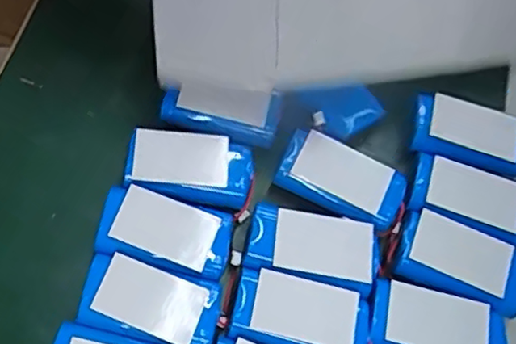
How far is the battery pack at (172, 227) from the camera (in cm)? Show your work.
Opposite edges: (101, 214), (229, 247)
Physical size ~ 6.8 cm
Apparent size = sqrt((229 - 101)**2 + (247 - 214)**2) = 132 px
Focal length ~ 620 px
Depth = focal length * physical size / apparent size = 620 * 6.8 / 132 = 31.9 cm
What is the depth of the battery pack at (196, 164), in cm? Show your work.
Opposite edges: (128, 151), (252, 179)
Physical size ~ 6.9 cm
Apparent size = sqrt((252 - 128)**2 + (179 - 151)**2) = 127 px
Depth = focal length * physical size / apparent size = 620 * 6.9 / 127 = 33.7 cm
